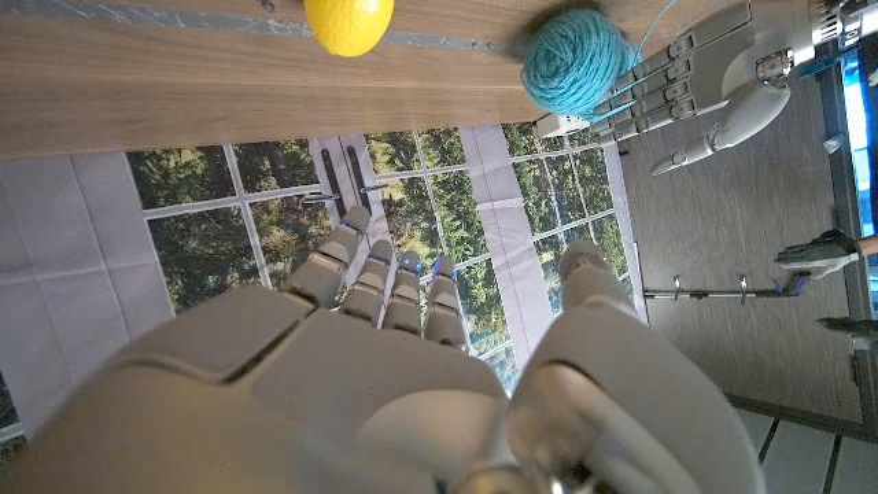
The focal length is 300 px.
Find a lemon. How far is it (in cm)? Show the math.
Location: (349, 22)
Edge pixels: (310, 28), (386, 28)
Size in the image = 386 − 310 = 76 px
Physical size ≈ 5.5 cm
Distance = focal length × physical size / size in the image = 300 × 5.5 / 76 = 21.7 cm
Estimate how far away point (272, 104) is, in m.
0.397
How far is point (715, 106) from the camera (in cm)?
34.0
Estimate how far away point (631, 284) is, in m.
1.007
